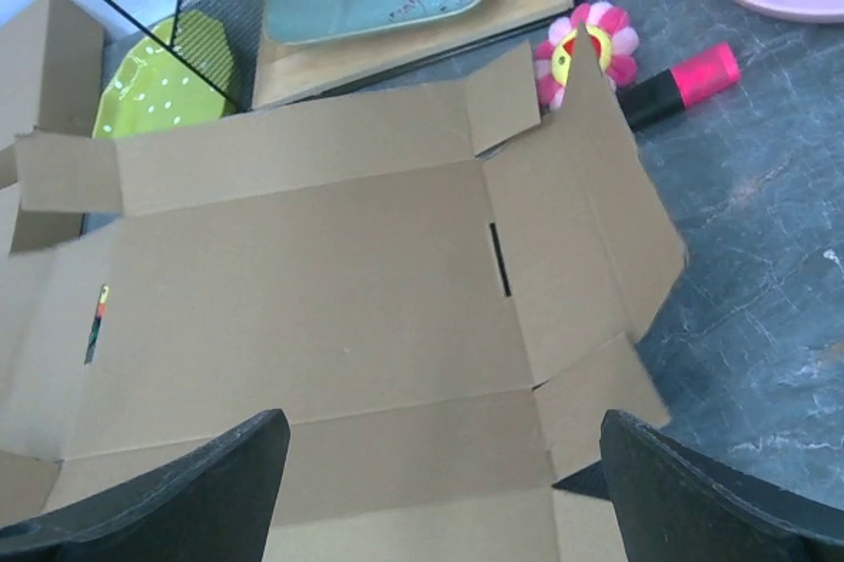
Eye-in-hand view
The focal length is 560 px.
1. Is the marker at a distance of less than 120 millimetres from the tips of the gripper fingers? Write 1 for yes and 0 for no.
0
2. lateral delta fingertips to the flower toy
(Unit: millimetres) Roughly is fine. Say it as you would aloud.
right by one hundred five millimetres
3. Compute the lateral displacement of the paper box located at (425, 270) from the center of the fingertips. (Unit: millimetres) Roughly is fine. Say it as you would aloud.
left by twelve millimetres
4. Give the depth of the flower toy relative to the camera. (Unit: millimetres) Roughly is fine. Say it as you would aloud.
three hundred forty-five millimetres
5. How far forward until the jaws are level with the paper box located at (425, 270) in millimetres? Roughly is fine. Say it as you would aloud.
one hundred eighty-three millimetres
